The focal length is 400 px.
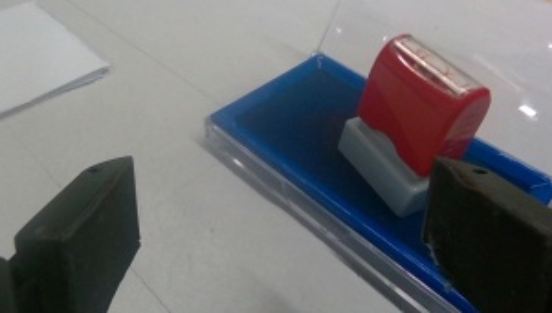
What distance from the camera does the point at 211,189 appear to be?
0.583 feet

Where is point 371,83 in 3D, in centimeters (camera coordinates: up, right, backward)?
(2.9, 3.7, -15.9)

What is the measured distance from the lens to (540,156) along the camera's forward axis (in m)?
0.22

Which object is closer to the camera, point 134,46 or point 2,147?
point 2,147

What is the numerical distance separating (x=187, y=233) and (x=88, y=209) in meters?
0.09

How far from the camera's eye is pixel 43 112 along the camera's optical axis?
0.655ft

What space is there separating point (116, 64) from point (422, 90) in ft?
0.58

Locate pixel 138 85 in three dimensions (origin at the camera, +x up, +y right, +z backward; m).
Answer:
(0.041, -0.079, -0.223)

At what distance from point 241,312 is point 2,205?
0.360 ft

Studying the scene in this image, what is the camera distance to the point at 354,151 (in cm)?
17.3

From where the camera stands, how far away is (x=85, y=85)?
218mm

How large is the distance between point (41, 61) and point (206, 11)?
0.392 feet

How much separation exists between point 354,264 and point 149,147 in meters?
0.11

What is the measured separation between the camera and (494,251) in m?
0.08

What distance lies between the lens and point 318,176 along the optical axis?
0.558 feet

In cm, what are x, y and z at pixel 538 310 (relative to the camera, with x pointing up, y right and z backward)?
(-2.6, 4.4, -6.9)

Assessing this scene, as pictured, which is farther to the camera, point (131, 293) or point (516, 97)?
point (516, 97)

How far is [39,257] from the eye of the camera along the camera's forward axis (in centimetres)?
6.1

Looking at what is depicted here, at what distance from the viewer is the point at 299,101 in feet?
0.67

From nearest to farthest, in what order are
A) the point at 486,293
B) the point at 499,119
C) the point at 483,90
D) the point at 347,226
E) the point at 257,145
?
1. the point at 486,293
2. the point at 483,90
3. the point at 347,226
4. the point at 257,145
5. the point at 499,119

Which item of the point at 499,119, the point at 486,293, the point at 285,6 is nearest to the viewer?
the point at 486,293

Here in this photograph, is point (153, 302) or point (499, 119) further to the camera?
point (499, 119)

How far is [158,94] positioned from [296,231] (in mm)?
112
